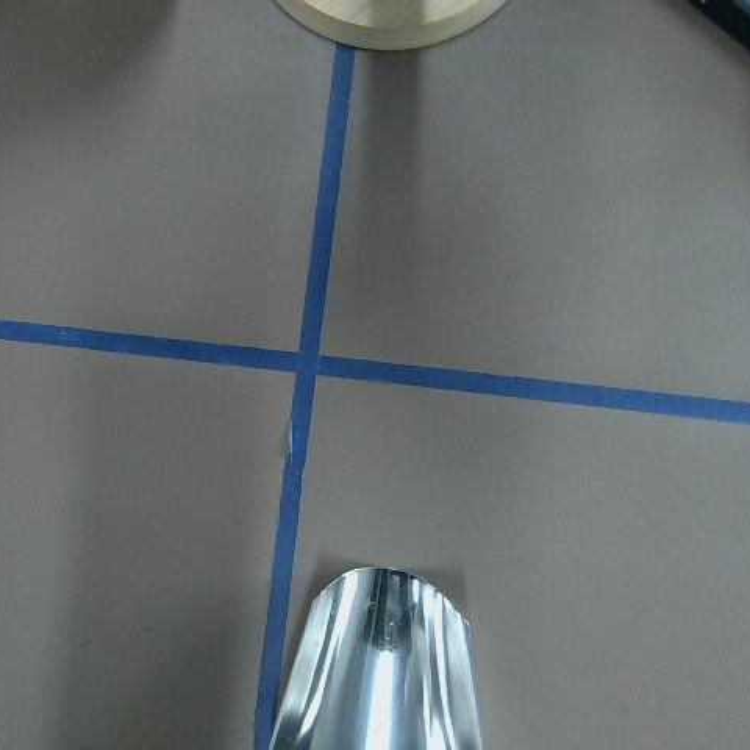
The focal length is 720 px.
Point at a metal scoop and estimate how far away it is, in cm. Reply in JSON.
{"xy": [380, 680], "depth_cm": 32.8}
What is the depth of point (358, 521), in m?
0.348
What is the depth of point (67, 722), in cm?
35.7
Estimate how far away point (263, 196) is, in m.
0.357
